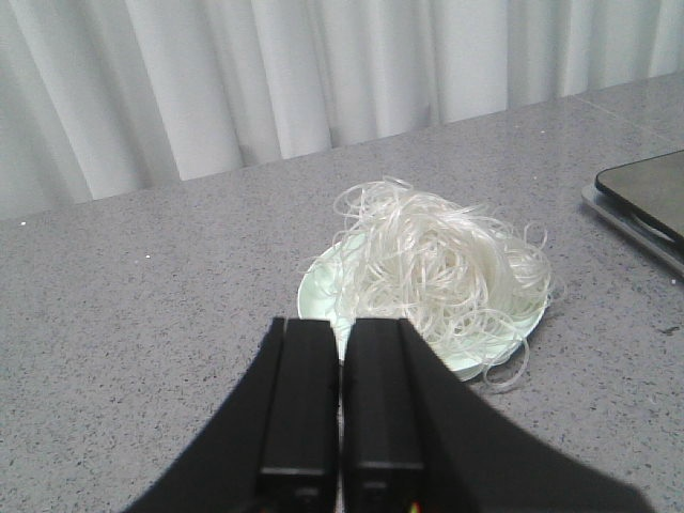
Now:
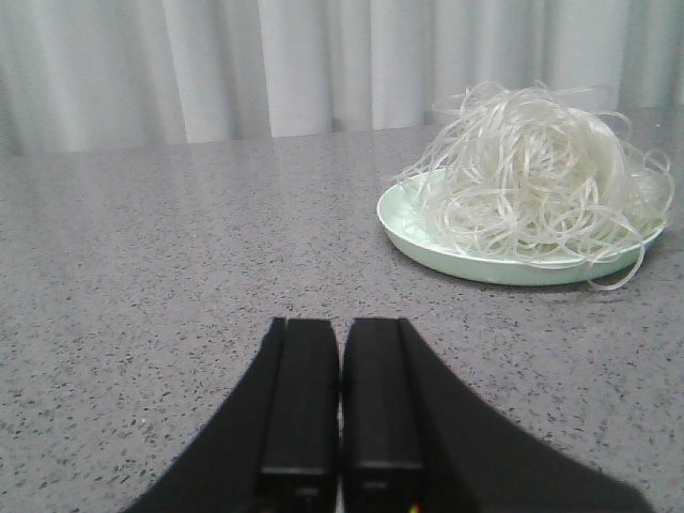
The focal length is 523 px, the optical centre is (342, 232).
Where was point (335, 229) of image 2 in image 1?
[262, 322]
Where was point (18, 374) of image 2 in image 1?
out of view
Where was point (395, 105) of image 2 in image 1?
[300, 131]
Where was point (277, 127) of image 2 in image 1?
[185, 169]
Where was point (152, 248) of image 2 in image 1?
[85, 375]
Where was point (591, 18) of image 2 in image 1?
[473, 26]
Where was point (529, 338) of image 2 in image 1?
hidden
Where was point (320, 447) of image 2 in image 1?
on the gripper
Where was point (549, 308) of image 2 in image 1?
hidden
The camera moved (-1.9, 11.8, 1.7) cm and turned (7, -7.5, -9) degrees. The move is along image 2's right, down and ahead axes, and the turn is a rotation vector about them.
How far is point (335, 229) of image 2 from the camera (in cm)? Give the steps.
In image 1: (262, 322)
Lens distortion: small
Without the rotation = (262, 322) rotated by (-7, 7.5, 9) degrees = (311, 379)
Parallax in y = 379 − 229 = 150 px
Pixels from centre = 379 − 232 = 147 px
Depth = (focal length × move down − pixels from centre × move ahead) / parallax = (523 × 11.8 − 147 × 1.7) / 150 = (6171.4 − 249.9) / 150 = 5921.5 / 150 = 39.5 cm
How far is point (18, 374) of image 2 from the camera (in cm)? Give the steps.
In image 1: out of view, so can't triangulate
Depth ≈ 26.1 cm
